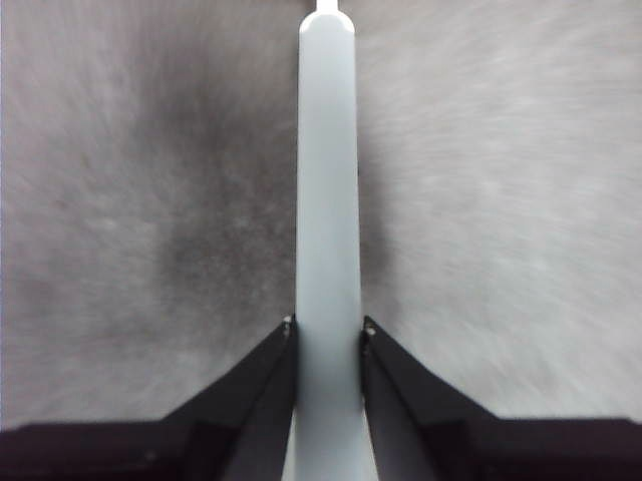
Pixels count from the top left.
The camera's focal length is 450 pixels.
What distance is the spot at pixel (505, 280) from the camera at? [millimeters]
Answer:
207 mm
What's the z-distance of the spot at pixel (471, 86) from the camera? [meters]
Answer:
0.225 m
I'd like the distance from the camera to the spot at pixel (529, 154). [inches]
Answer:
8.8 in
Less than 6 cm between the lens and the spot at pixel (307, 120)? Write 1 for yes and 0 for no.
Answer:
0
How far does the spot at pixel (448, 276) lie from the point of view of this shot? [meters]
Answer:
0.202 m
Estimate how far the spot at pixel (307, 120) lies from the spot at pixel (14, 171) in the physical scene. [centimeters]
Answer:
12.1 cm
